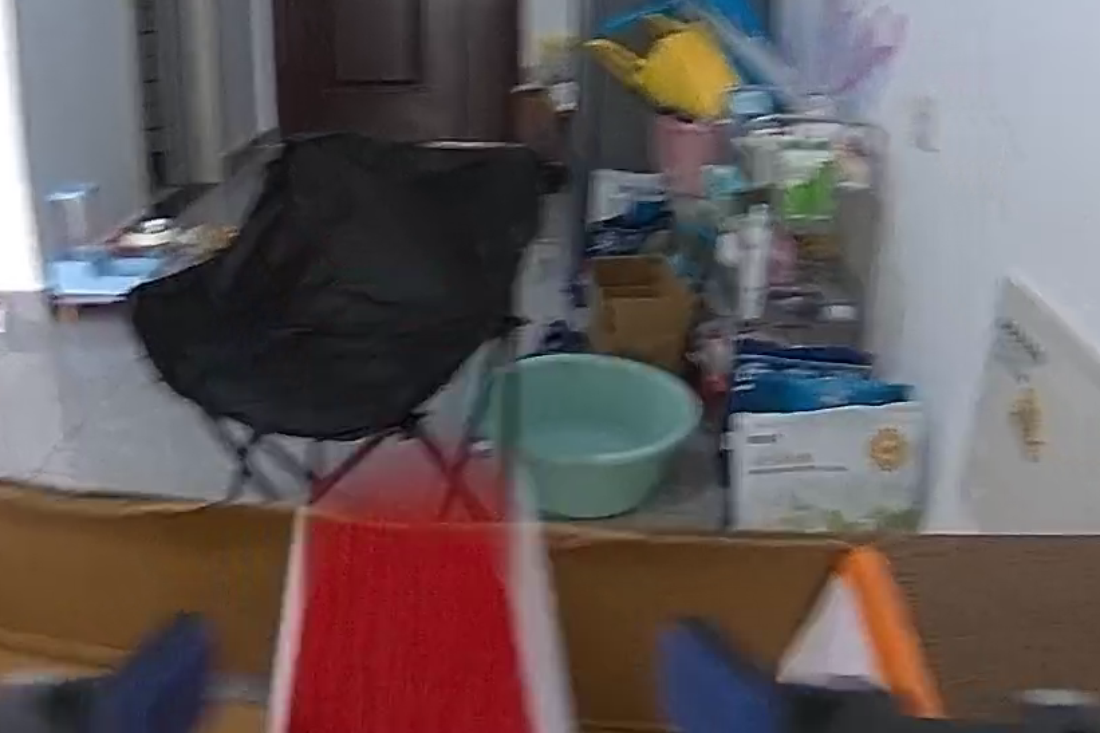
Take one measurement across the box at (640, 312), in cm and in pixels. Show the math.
True span ~ 20.5 cm
Edge pixels: (593, 312), (692, 314)
Span in pixels = sqrt((692 - 593)**2 + (314 - 312)**2) = 99 px
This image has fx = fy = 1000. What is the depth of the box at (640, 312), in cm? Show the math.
Depth = focal length * true span / span in pixels = 1000 * 20.5 / 99 = 207.1 cm
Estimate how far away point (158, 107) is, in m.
3.450
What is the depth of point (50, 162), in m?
2.561
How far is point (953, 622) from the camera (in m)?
0.321
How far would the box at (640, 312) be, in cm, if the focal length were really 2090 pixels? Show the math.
Depth = focal length * true span / span in pixels = 2090 * 20.5 / 99 = 432.8 cm
